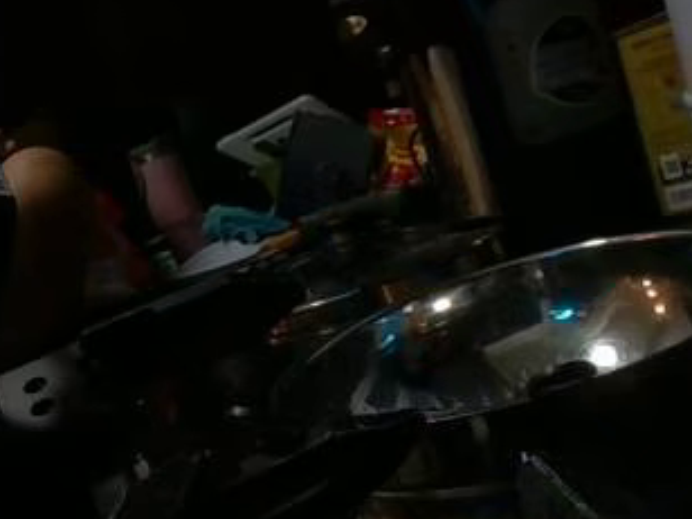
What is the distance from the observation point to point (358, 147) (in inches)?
38.61

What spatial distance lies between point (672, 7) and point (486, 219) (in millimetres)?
306

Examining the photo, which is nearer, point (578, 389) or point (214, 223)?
point (578, 389)

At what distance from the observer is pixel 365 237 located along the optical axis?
2.687ft

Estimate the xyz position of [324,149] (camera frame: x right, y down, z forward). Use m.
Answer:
(-0.026, -0.117, 0.993)

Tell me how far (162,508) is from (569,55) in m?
0.666

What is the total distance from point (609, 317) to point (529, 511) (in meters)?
0.259

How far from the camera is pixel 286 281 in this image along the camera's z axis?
278 millimetres

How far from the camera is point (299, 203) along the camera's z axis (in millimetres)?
999

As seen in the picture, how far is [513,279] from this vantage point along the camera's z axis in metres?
0.387

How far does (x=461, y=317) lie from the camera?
384 millimetres

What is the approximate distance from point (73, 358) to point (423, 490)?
10.2 centimetres

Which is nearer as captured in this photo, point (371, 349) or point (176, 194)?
point (371, 349)

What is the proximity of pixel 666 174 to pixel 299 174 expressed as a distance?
42.5 cm

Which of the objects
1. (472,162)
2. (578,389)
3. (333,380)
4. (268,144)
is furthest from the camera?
(268,144)

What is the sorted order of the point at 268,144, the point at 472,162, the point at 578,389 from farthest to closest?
the point at 268,144 → the point at 472,162 → the point at 578,389

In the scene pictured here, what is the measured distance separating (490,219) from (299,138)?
0.352 metres

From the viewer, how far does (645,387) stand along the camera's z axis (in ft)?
0.804

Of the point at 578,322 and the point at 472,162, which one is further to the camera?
the point at 472,162

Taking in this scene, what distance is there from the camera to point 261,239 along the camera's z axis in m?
1.135

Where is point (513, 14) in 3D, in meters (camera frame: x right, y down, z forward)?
(0.120, -0.177, 0.694)

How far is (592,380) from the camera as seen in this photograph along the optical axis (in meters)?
0.240

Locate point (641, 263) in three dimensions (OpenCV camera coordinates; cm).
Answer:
(11.1, 0.2, 35.5)
